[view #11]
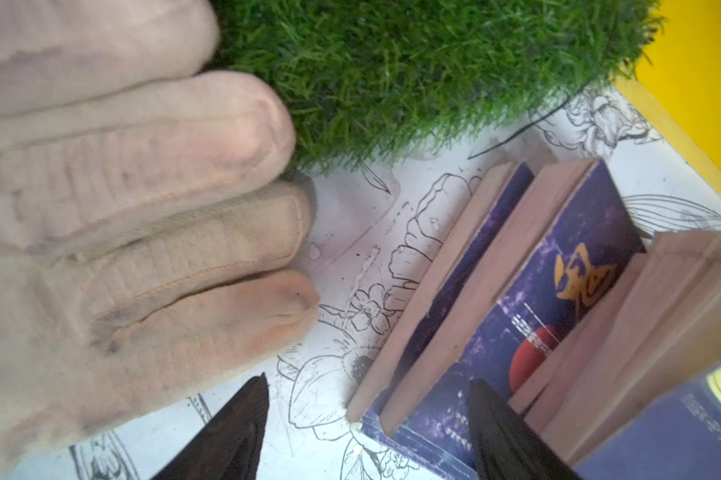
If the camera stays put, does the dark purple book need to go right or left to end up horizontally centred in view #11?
Left.

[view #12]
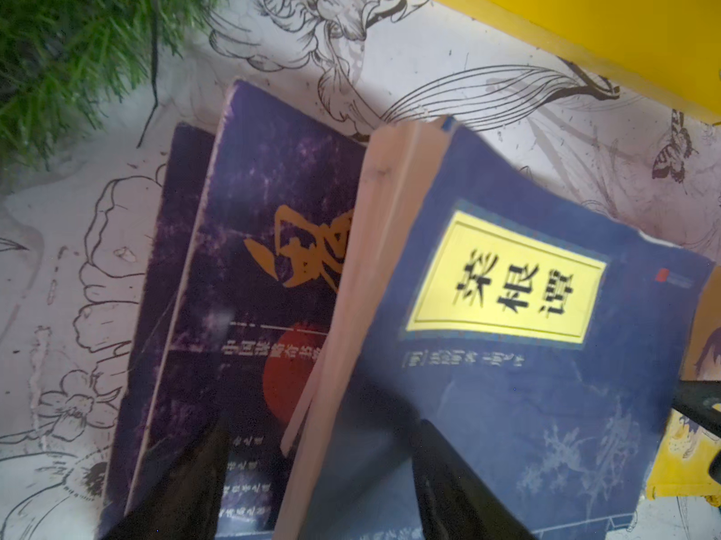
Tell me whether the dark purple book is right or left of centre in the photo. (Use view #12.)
Left.

